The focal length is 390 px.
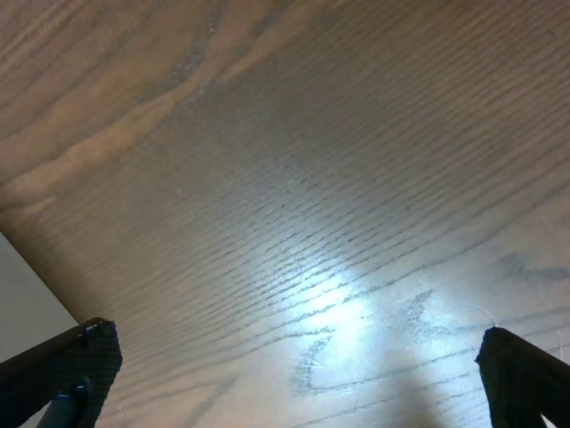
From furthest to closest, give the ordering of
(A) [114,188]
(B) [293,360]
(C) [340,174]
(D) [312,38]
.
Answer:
(B) [293,360]
(A) [114,188]
(C) [340,174]
(D) [312,38]

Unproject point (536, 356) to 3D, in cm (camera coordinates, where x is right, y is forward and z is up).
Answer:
(5.1, 7.6, -2.9)

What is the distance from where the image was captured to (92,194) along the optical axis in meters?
0.26

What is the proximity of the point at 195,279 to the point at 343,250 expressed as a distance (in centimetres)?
10.5

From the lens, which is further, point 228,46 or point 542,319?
point 542,319

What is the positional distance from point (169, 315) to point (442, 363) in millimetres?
200

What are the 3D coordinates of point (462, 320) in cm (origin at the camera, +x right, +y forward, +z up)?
(12.1, 25.7, -7.2)

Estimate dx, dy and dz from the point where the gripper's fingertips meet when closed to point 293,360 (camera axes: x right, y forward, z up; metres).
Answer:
(0.004, 0.189, -0.074)

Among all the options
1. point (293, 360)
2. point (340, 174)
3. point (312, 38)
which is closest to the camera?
point (312, 38)

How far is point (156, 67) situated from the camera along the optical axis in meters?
0.23

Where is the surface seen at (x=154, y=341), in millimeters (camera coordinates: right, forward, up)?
(-98, 294, -97)

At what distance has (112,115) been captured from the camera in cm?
24.0

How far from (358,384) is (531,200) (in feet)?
0.57

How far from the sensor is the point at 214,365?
29.5cm

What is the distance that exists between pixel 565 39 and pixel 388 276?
0.542 feet

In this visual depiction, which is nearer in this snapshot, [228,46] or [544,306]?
[228,46]

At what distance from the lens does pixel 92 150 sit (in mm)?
249

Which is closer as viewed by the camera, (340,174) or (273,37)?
(273,37)

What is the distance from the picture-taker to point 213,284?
271 mm

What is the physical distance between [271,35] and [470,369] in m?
0.26

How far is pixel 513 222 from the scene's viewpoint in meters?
0.23

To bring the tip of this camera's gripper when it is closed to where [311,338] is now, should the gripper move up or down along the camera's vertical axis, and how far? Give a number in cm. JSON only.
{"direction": "down", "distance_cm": 5.5}

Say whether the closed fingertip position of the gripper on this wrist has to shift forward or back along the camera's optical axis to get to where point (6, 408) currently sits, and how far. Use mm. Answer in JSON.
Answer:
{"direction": "back", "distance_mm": 33}

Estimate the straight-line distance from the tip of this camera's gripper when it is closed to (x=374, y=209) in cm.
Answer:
15.9

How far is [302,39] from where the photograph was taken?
0.21 m

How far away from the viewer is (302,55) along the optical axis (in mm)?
216

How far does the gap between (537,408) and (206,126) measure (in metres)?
0.21
